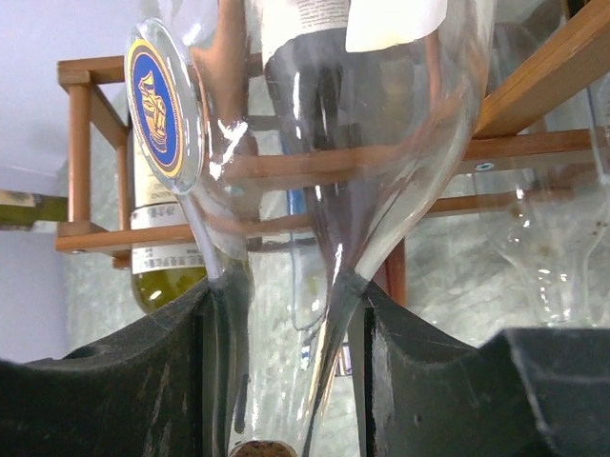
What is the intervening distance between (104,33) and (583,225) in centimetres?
67.9

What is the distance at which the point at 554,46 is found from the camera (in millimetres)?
112

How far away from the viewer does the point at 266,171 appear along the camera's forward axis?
90mm

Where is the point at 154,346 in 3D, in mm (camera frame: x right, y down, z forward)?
(-28, 22, 77)

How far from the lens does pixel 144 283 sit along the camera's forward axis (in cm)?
29.0

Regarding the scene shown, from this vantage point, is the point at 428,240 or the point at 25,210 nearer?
the point at 428,240

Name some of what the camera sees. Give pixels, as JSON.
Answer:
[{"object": "clear wine bottle", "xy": [355, 143]}]

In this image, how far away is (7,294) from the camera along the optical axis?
810mm

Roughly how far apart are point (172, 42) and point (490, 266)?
0.944 feet

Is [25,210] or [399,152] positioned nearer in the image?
[399,152]

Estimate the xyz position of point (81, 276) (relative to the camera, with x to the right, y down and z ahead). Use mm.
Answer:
(-439, 94, 812)

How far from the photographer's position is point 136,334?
0.09 m

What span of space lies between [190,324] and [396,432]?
5.0cm

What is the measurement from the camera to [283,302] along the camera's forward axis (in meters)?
0.10

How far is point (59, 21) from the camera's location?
1.956 feet

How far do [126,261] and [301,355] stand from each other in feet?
0.93

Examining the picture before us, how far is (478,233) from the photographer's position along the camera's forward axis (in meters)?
0.32

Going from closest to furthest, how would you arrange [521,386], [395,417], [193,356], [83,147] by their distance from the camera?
1. [521,386]
2. [395,417]
3. [193,356]
4. [83,147]
